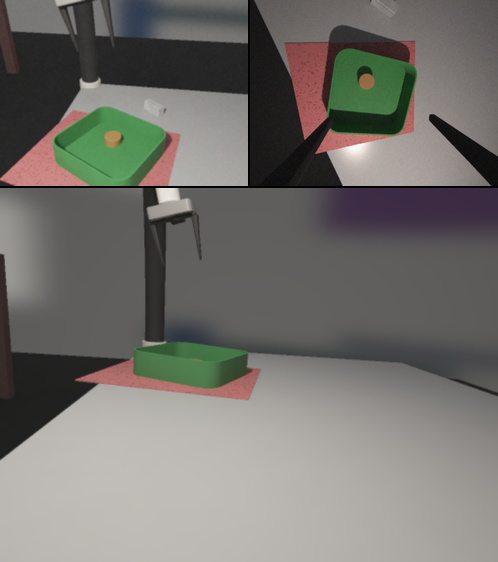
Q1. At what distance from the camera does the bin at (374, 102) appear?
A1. 42.1 cm

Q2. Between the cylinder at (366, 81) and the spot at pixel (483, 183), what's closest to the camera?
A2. the cylinder at (366, 81)

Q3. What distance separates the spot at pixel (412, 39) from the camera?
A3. 41.6 cm

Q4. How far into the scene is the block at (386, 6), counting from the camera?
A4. 34.0 cm

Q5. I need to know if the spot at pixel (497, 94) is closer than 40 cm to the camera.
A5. no

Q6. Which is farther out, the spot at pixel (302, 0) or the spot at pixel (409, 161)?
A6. the spot at pixel (409, 161)

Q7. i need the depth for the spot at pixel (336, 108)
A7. 39.0 cm

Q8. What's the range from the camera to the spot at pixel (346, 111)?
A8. 40.0 cm

